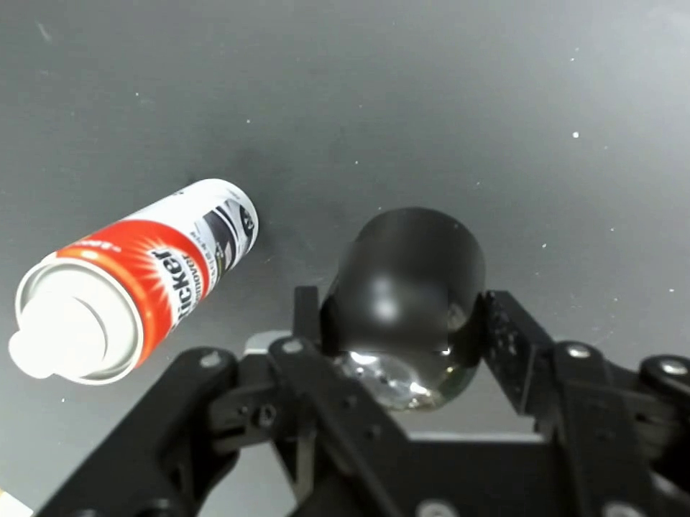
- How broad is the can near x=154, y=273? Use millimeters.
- 51mm
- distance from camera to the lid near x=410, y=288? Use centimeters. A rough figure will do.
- 15cm
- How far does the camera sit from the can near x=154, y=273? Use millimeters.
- 203mm
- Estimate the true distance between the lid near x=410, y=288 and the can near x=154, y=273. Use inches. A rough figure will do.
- 4in
